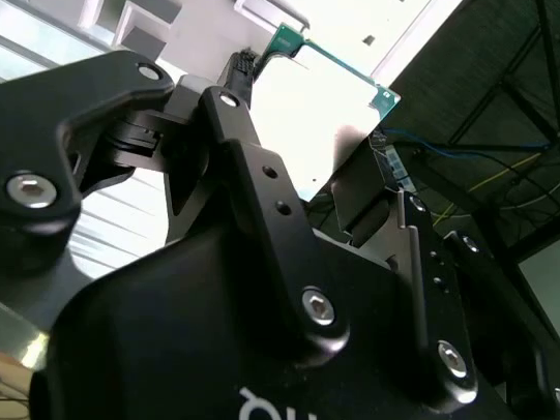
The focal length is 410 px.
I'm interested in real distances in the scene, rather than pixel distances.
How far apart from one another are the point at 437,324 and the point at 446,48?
47.59 inches

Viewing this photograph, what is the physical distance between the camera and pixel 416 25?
324mm

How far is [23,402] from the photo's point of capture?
3.448ft

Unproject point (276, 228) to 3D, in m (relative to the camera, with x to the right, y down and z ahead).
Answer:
(-0.001, 0.003, 0.079)

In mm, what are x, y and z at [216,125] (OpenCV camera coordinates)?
(-15, -21, 100)

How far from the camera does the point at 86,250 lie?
503mm

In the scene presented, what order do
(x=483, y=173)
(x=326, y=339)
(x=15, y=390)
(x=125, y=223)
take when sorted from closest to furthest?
(x=326, y=339), (x=125, y=223), (x=15, y=390), (x=483, y=173)

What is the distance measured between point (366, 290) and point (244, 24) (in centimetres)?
28.4

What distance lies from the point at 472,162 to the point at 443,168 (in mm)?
95

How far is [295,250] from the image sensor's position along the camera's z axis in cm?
7.7

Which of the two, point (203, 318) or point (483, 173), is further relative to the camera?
point (483, 173)

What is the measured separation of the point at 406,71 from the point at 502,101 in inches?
12.78

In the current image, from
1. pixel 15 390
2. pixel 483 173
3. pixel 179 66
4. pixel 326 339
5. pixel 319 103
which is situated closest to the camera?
pixel 326 339

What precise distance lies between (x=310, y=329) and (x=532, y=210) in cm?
174.4

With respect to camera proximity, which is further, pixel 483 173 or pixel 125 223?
pixel 483 173

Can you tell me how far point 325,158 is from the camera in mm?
161

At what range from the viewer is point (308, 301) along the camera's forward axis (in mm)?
69

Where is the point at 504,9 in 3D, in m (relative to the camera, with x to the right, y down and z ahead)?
(0.577, -0.515, 1.053)

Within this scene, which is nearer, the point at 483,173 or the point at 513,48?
the point at 513,48

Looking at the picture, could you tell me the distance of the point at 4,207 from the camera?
5.7cm

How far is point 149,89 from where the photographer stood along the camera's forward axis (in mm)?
100

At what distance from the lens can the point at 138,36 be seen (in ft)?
1.031

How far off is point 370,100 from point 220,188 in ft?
0.262
